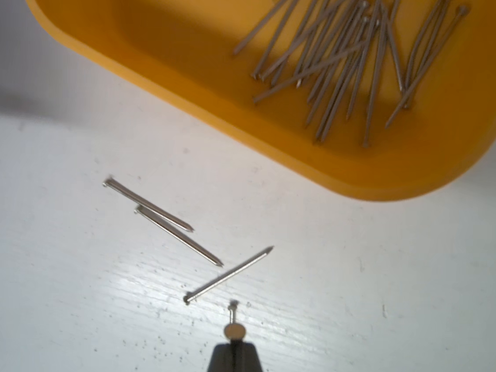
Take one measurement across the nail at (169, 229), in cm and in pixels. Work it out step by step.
Real size ≈ 7.4 cm
Endpoints: (136, 207), (223, 264)
Size in the image = √((223 − 136)² + (264 − 207)²) = 104 px
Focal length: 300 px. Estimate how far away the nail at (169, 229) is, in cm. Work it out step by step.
Distance = focal length × real size ÷ size in the image = 300 × 7.4 ÷ 104 = 21.3 cm
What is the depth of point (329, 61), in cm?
18.2
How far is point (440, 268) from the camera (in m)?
0.19
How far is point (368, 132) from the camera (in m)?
0.18
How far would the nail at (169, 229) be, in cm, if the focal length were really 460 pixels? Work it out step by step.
Distance = focal length × real size ÷ size in the image = 460 × 7.4 ÷ 104 = 32.7 cm
